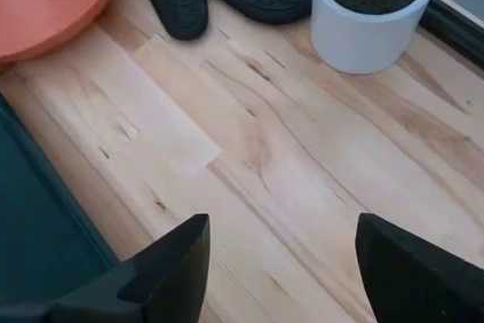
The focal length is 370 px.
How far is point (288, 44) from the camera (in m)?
0.374
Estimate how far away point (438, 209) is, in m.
0.308
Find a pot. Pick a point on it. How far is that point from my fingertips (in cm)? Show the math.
Where the fingertips would meet: pixel (282, 230), depth ≈ 10.9 cm
Pot: pixel (360, 40), depth ≈ 31.1 cm
Ahead = object depth - fingertip depth = 31.1 - 10.9 = 20.2 cm
Right of the fingertips ≈ 8.5 cm
Down from the fingertips ≈ -12.4 cm
Distance = sqrt(ahead^2 + right^2 + down^2) = sqrt(20.2^2 + 8.5^2 + (-12.4)^2) = 25.2 cm
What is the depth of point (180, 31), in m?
0.378
